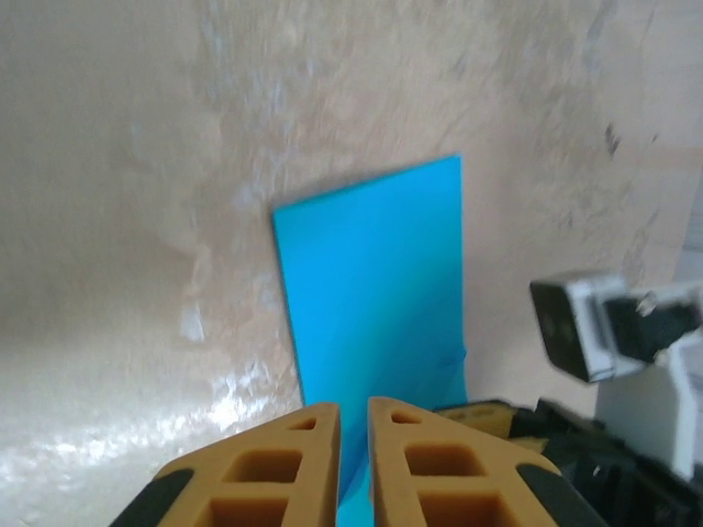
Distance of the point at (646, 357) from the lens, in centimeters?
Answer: 15.1 cm
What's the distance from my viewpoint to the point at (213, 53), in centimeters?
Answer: 10.9 cm
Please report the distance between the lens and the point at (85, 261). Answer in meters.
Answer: 0.100 m
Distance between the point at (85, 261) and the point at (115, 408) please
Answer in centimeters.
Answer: 4.0 cm
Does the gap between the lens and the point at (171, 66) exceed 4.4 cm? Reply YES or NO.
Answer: YES
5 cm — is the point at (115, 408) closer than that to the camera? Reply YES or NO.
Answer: NO
